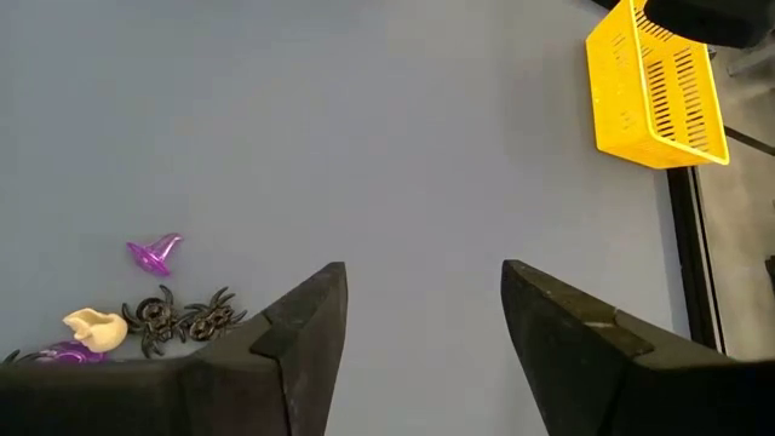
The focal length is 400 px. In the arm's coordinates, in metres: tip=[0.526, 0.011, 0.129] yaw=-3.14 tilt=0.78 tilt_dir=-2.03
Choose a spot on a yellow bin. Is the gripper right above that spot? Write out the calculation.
Yellow bin: pixel (647, 102)
Going straight down, the gripper lands at: (314, 317)
Offset right in the image: about 0.251 m
Offset up in the image: about 0.176 m
Image right, in the arm's axes = (cos(yaw), sin(yaw)) = (cos(-3.14), sin(-3.14)) = (-1.000, -0.002)
Image up, in the arm's axes = (-sin(yaw), cos(yaw)) = (0.002, -1.000)
Move = offset right * image right + offset up * image up = 0.251 * (-1.000, -0.002) + 0.176 * (0.002, -1.000) = (-0.251, -0.177) m
Target = tip + move = (0.526, 0.011) + (-0.251, -0.177) = (0.275, -0.166) m
Length of the move = sqrt((-0.251)^2 + (-0.177)^2) = 0.307 m
Lined up (within 0.02 m)? 0.307 >= 0.02, so no
